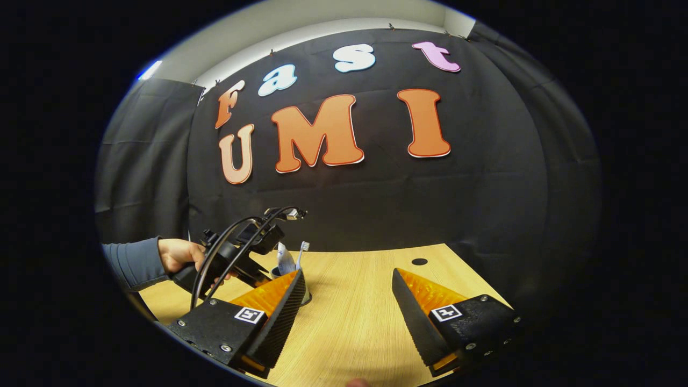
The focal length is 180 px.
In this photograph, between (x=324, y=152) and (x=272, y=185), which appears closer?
(x=324, y=152)

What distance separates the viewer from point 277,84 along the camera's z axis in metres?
0.630

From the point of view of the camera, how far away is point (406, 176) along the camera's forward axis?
1.853 ft

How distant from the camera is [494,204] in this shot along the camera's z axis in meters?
0.489

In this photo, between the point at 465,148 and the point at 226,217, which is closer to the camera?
the point at 465,148

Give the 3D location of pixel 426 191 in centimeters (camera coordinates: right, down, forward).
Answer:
(28.3, -2.6, 56.0)

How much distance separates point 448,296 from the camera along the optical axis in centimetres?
8.2

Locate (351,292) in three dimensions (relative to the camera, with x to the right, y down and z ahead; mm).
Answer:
(15, 280, 391)

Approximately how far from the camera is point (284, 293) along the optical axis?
0.102 meters

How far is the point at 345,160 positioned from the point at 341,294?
19.17 inches

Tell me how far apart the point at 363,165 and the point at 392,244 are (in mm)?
358

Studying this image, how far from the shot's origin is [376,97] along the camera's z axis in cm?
53.0

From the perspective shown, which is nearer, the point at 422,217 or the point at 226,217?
the point at 422,217

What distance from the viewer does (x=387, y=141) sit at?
552 mm

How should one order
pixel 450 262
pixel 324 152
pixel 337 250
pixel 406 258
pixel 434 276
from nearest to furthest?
1. pixel 434 276
2. pixel 450 262
3. pixel 406 258
4. pixel 324 152
5. pixel 337 250

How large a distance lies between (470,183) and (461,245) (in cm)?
28.8

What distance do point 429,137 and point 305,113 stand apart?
48.9 centimetres

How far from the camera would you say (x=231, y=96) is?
2.344ft

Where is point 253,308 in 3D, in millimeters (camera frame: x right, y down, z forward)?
(-58, 78, 75)

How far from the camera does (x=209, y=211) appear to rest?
32.12 inches

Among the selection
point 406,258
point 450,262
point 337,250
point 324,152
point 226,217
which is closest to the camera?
point 450,262

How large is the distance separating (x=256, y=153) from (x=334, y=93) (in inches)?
18.00

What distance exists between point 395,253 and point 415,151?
42.3 centimetres
